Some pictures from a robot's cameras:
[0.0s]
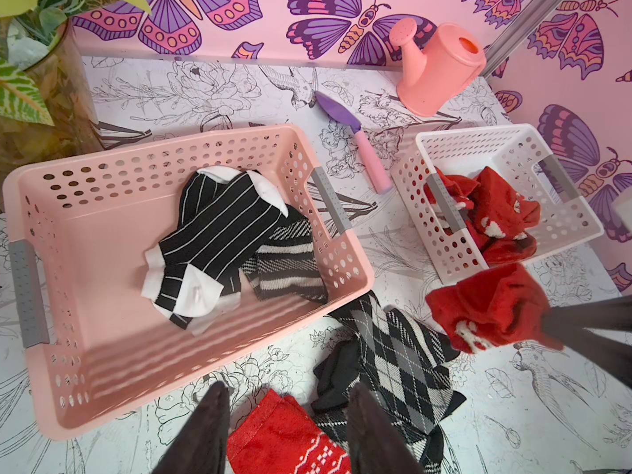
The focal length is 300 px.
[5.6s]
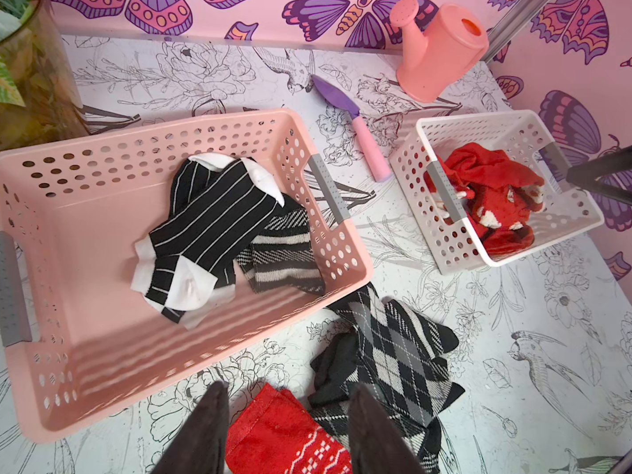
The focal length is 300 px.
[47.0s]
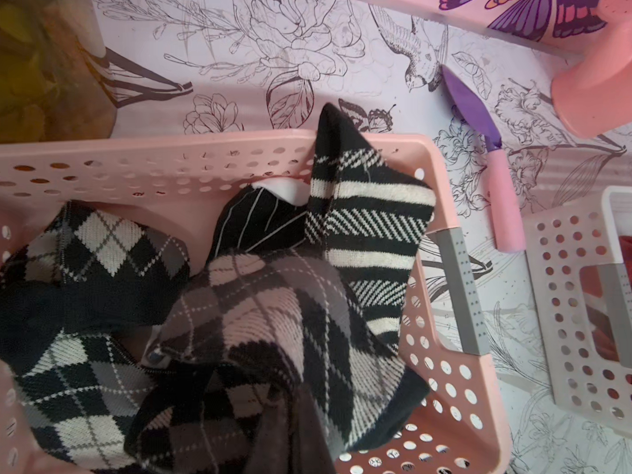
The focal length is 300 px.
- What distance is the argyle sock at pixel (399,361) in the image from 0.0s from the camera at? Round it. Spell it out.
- thirty-six centimetres
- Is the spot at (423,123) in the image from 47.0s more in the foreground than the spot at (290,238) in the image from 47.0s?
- no
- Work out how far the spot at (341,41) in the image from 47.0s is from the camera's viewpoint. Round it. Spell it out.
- thirty-one centimetres
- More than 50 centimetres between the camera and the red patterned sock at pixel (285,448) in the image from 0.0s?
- no
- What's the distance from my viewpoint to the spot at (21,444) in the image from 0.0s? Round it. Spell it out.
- twenty-three centimetres
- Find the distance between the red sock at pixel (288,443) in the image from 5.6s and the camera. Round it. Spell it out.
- twenty-seven centimetres
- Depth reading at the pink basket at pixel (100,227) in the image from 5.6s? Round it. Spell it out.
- thirty centimetres
